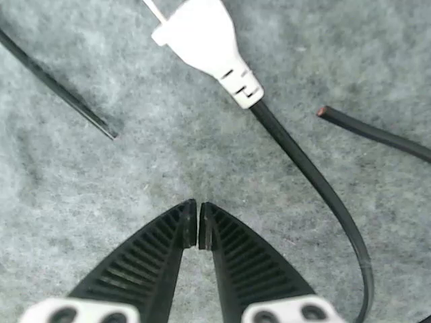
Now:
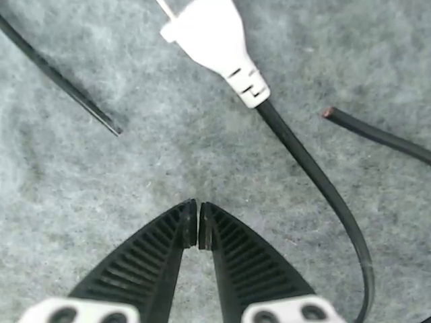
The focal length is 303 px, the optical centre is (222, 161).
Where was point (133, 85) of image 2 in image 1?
[127, 89]
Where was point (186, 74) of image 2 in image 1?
[179, 76]
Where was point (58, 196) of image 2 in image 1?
[56, 200]
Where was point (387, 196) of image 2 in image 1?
[384, 194]
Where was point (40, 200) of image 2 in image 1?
[39, 205]
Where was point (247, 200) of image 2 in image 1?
[244, 200]
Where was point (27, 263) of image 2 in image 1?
[29, 268]
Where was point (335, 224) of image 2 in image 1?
[333, 223]
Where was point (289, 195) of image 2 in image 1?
[286, 195]
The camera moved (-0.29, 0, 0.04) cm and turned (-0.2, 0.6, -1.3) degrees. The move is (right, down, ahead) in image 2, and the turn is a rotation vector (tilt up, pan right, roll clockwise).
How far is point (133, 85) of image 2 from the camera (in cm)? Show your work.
Same point in image 1: (127, 89)
Lens distortion: small
Corrected for the turn = (127, 89) rotated by (0.2, -0.6, 1.3) degrees = (125, 85)
Parallax in x = 125 - 133 = -8 px, too small to triangulate
Estimated depth ≈ 10.7 cm
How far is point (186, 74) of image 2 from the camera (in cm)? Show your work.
Same point in image 1: (179, 76)
Lens distortion: small
Corrected for the turn = (179, 76) rotated by (0.2, -0.6, 1.3) degrees = (178, 74)
Parallax in x = 178 - 186 = -8 px, too small to triangulate
Estimated depth ≈ 10.6 cm
